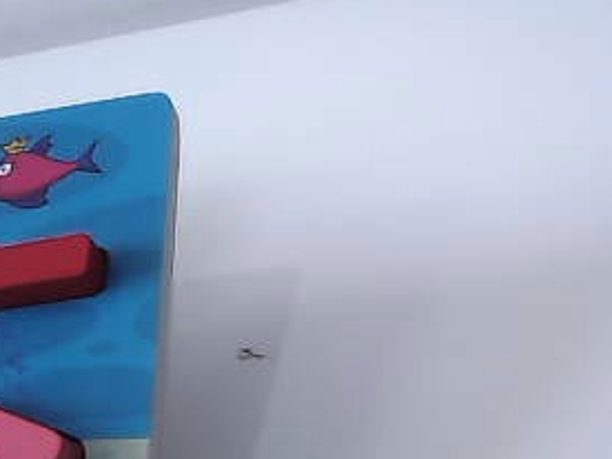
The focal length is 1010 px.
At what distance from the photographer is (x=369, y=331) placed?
0.958 feet

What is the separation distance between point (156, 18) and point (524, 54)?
0.812ft

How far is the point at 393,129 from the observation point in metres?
0.395

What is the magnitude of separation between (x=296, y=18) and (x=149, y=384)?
1.095 ft

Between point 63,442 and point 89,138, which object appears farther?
point 89,138

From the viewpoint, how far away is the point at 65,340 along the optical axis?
0.231 metres

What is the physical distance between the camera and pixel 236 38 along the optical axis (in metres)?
0.517

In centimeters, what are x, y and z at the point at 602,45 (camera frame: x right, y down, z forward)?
(12.1, -7.5, 41.1)

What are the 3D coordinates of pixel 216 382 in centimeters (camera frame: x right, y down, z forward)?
(-2.6, 4.4, 29.0)

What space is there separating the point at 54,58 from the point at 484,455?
39.1 cm

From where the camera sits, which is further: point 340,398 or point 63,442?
point 340,398

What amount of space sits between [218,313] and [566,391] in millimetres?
118

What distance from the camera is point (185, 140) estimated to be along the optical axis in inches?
17.05

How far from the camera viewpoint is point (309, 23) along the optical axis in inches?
20.13

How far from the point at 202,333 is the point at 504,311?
0.305 ft

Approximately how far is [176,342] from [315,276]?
0.158ft

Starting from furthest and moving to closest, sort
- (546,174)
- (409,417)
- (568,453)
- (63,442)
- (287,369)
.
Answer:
(546,174) > (287,369) > (409,417) > (568,453) > (63,442)

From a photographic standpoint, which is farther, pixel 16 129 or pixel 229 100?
pixel 229 100

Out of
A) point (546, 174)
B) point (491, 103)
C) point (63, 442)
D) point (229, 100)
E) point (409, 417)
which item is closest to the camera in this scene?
point (63, 442)

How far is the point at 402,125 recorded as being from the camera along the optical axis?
0.395m

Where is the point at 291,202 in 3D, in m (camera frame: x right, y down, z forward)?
(-0.005, -0.009, 0.367)

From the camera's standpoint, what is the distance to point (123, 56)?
0.535m

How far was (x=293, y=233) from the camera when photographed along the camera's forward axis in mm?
349
